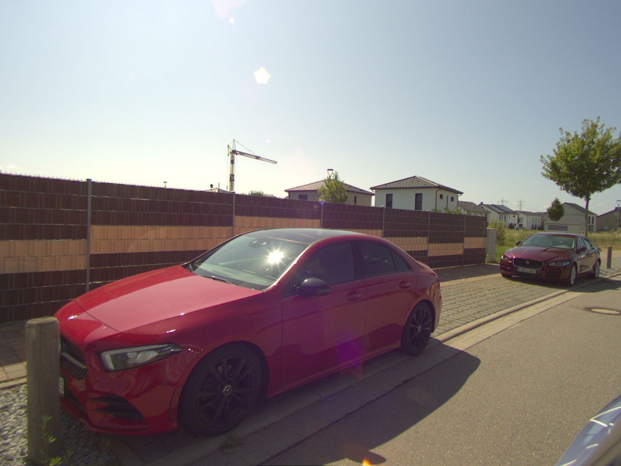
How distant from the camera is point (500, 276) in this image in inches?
461

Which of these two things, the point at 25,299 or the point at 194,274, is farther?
the point at 25,299

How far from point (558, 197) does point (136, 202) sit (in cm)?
6769

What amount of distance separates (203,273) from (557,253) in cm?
1078

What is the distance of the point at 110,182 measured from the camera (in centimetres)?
551

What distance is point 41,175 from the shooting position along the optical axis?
4.85 meters

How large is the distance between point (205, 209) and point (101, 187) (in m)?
1.76

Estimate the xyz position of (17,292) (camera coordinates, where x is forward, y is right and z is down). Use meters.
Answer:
(4.76, -3.74, 0.73)

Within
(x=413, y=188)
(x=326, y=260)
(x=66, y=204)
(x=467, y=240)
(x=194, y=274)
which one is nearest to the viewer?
(x=194, y=274)

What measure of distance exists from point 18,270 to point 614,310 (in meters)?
9.97

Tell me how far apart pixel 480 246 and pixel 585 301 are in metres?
6.84

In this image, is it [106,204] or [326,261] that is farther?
[106,204]

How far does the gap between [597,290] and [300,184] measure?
56.5 metres

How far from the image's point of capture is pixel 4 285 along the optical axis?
4.62 meters

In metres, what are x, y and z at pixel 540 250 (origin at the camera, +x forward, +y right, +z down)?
(11.25, 6.50, 0.47)

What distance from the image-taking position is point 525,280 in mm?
11273

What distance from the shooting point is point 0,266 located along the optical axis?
4.59 metres

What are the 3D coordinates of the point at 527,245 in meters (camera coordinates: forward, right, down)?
(11.86, 6.47, 0.35)

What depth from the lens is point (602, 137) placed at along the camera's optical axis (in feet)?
49.8

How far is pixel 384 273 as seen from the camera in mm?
4177

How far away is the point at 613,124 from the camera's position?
50.1 feet

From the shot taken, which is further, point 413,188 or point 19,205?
point 413,188

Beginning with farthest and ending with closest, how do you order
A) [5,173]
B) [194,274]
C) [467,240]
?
1. [467,240]
2. [5,173]
3. [194,274]
